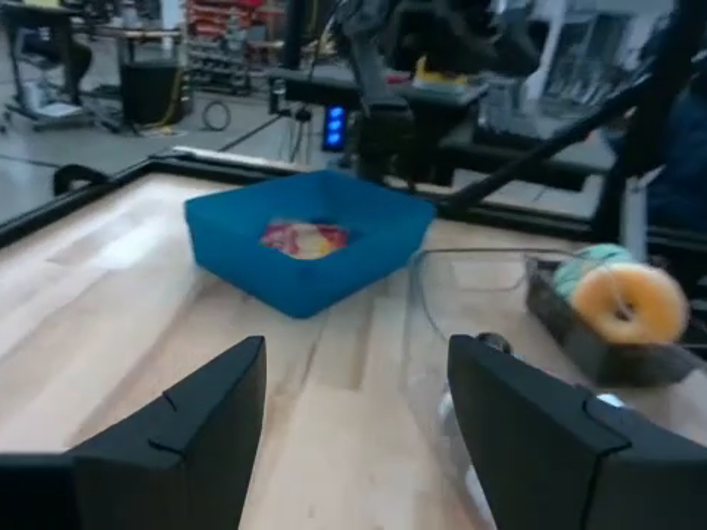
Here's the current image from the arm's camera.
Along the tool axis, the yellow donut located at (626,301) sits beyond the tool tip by 263 millimetres.
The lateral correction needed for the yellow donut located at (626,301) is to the right.
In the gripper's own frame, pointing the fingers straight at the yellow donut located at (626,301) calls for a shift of 243 millimetres to the right and 102 millimetres down.
